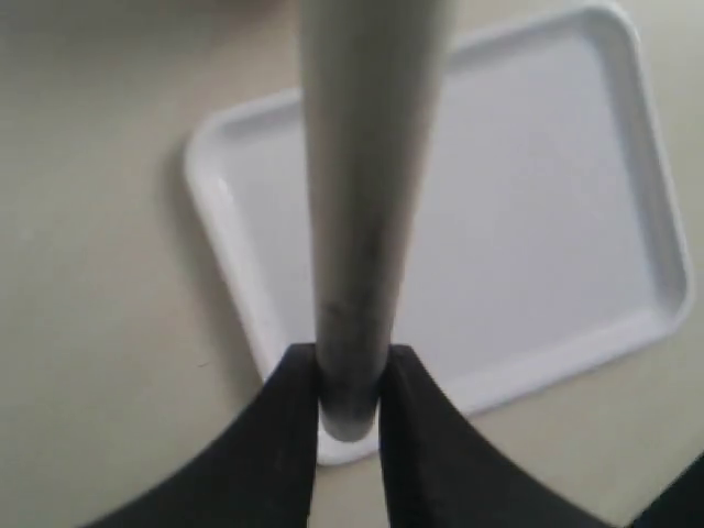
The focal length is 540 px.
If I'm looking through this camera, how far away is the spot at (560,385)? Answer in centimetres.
32.0
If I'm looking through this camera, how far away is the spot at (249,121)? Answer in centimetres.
26.7
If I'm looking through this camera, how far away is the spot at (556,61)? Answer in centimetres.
29.1
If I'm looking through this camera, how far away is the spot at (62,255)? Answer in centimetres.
26.5
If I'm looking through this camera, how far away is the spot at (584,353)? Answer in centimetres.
31.6
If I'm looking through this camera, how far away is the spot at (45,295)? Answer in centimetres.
26.6
